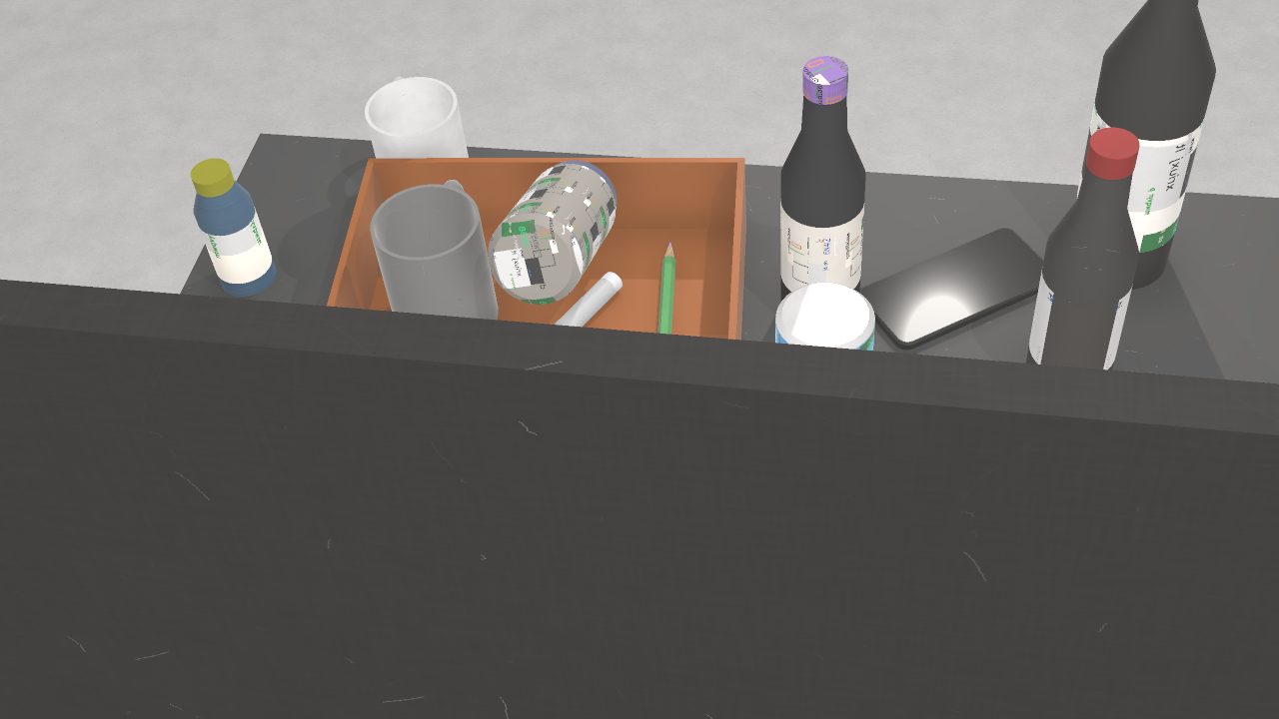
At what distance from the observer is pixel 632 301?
4.030 feet

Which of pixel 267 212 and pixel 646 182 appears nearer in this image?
pixel 646 182

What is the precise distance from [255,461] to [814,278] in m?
0.650

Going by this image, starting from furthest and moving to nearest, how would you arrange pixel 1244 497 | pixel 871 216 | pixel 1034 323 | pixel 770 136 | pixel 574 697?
pixel 770 136 → pixel 871 216 → pixel 1034 323 → pixel 574 697 → pixel 1244 497

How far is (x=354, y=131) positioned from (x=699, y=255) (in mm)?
1436

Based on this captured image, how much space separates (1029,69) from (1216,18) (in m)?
0.341

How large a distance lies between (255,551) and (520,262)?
1.747 feet

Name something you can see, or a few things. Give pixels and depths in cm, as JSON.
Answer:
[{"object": "marker", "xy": [592, 301], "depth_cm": 121.0}, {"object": "bottle", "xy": [231, 230], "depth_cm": 121.3}]

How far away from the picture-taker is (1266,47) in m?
2.546

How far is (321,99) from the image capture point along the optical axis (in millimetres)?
2626

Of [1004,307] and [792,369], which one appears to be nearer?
[792,369]

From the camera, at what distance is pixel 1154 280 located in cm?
120.6

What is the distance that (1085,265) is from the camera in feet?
3.348

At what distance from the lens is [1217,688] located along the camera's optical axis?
0.564 meters

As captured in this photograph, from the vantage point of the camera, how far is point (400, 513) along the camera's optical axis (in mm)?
570

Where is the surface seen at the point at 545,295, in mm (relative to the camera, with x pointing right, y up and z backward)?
(-68, 46, -1124)

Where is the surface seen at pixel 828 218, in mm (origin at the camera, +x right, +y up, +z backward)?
(133, 99, -1101)

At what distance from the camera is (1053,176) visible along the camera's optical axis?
238.0cm
